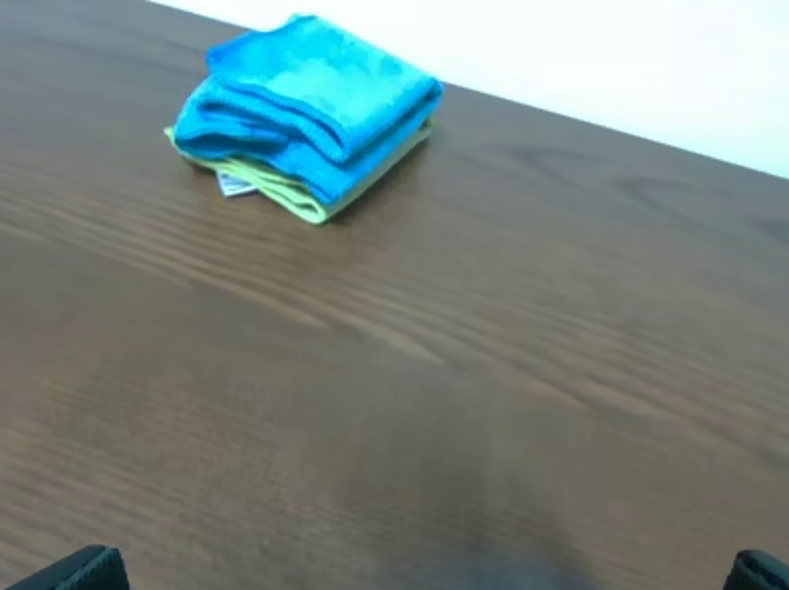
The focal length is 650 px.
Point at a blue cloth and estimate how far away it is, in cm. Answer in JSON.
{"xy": [307, 104], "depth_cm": 35.0}
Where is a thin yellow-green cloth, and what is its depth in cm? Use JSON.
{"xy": [281, 187], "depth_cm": 38.2}
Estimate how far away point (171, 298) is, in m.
0.321
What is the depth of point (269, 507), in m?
0.251
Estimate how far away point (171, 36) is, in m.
0.545
